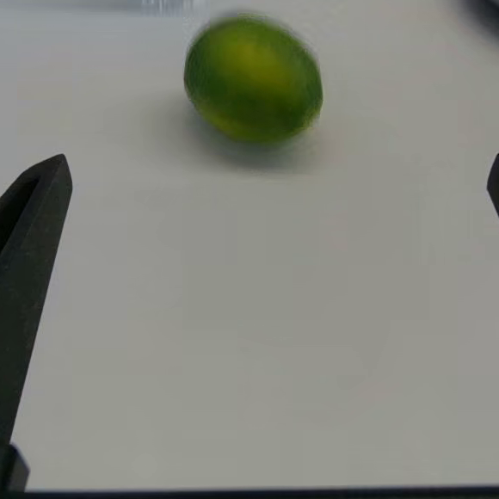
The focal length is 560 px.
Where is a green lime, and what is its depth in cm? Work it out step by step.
Position in the image: (250, 67)
Edges: (197, 38), (311, 123)
Span in pixels = sqrt((311 - 197)^2 + (123 - 38)^2) = 142 px
Actual span ≈ 7.6 cm
Distance from the camera = focal length * actual span / span in pixels = 560 * 7.6 / 142 = 30.0 cm
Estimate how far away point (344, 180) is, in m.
0.308
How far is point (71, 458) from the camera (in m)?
0.203
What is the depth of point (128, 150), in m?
0.324
